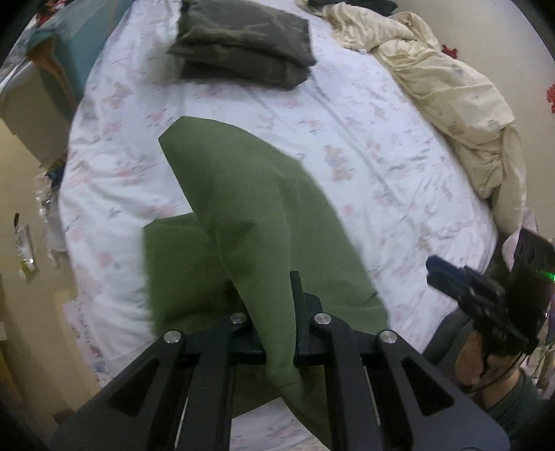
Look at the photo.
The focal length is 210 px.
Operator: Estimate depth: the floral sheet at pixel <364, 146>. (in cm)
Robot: roughly 40.0 cm
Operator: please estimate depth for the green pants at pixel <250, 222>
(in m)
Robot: roughly 0.094 m
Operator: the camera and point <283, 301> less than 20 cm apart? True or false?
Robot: true
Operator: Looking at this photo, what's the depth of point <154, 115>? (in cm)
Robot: roughly 27.9 cm
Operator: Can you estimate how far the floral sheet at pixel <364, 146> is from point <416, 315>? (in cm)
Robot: roughly 35.7 cm
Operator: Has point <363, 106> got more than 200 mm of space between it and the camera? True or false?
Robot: true
